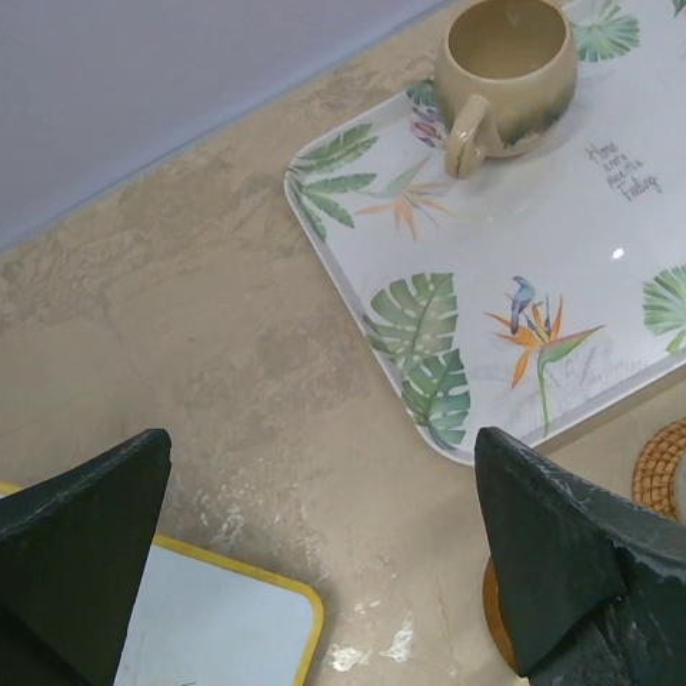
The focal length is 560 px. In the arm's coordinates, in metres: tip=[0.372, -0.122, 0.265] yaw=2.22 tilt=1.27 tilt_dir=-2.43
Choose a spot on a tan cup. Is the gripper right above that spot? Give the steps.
Tan cup: pixel (508, 60)
Going straight down, the gripper lands at: (411, 536)
Offset right in the picture ≈ 0.099 m
Offset up in the picture ≈ 0.335 m
Picture right, in the arm's axes = (cos(yaw), sin(yaw)) = (cos(2.22), sin(2.22)) = (-0.605, 0.797)
Picture up, in the arm's axes = (-sin(yaw), cos(yaw)) = (-0.797, -0.605)
Move = offset right × picture right + offset up × picture up = 0.099 × (-0.605, 0.797) + 0.335 × (-0.797, -0.605) = (-0.327, -0.124) m
Goal = tip + move = (0.372, -0.122) + (-0.327, -0.124) = (0.045, -0.246) m
Distance to move = √((-0.327)² + (-0.124)²) = 0.350 m
Lined up (within 0.02 m)? 0.350 ≥ 0.02, so no
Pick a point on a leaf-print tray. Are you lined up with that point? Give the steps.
Leaf-print tray: pixel (523, 293)
Going straight down, the gripper lands at: (411, 536)
Offset right in the picture ≈ 0.091 m
Offset up in the picture ≈ 0.163 m
Picture right, in the arm's axes = (cos(yaw), sin(yaw)) = (cos(2.22), sin(2.22)) = (-0.605, 0.797)
Picture up, in the arm's axes = (-sin(yaw), cos(yaw)) = (-0.797, -0.605)
Move = offset right × picture right + offset up × picture up = 0.091 × (-0.605, 0.797) + 0.163 × (-0.797, -0.605) = (-0.185, -0.026) m
Goal = tip + move = (0.372, -0.122) + (-0.185, -0.026) = (0.187, -0.148) m
Distance to move = √((-0.185)² + (-0.026)²) = 0.187 m
Lined up (within 0.02 m)? 0.187 ≥ 0.02, so no
